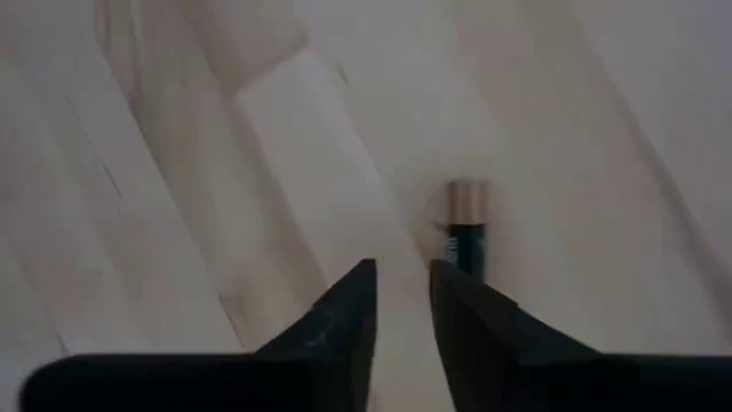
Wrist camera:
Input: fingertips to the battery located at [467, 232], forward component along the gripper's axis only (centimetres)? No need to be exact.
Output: 3
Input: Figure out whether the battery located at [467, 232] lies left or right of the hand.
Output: right
